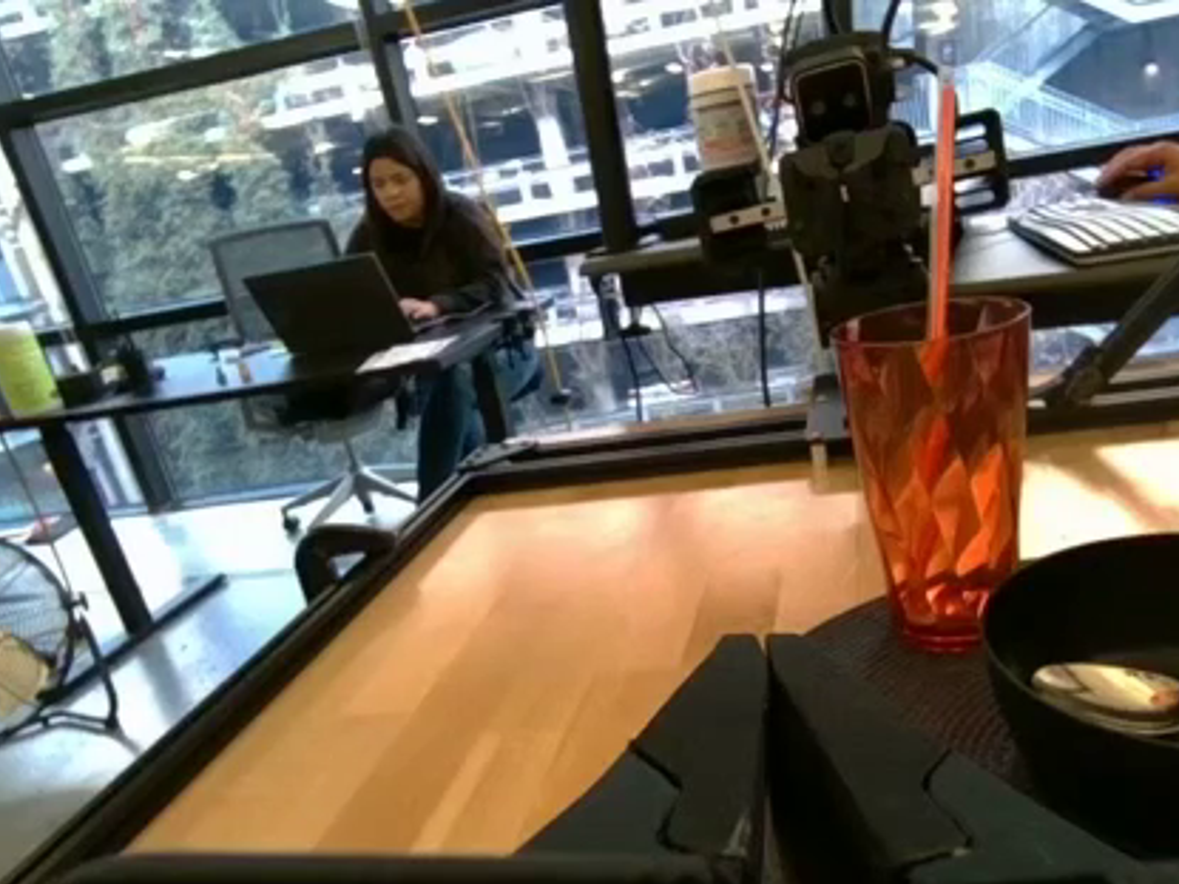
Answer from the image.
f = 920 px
Operator: Measured horizontally, which is nearer the left border of the photo: the orange faceted cup or the laptop?
Robot: the laptop
Operator: To guard the laptop against a sideways collision with the orange faceted cup, on which side of the laptop should a bumper go, left or right?
Robot: right
Operator: Is the claim 'the laptop is nearer the camera than the orange faceted cup' true?
Robot: no
Operator: Stretching a string straight from the camera to each, which of the laptop or the orange faceted cup needs less string?
Robot: the orange faceted cup
